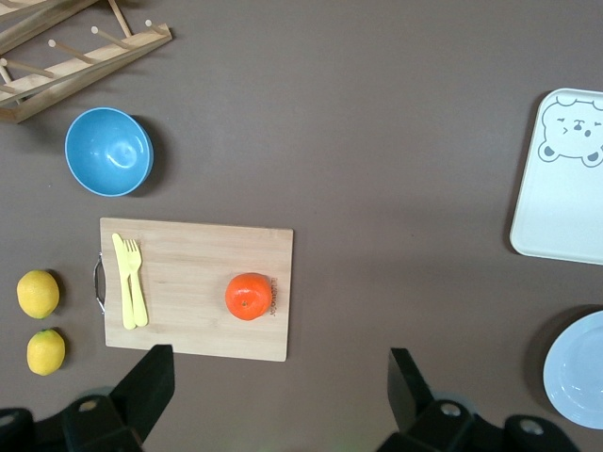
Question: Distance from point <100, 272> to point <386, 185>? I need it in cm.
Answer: 52.3 centimetres.

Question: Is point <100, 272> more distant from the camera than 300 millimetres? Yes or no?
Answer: Yes.

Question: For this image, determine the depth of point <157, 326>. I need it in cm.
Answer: 65.0 centimetres.

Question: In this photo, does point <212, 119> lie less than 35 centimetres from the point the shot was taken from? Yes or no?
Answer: No.

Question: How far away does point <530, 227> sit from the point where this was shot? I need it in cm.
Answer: 60.1 centimetres.

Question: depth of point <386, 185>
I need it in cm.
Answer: 60.3 centimetres.

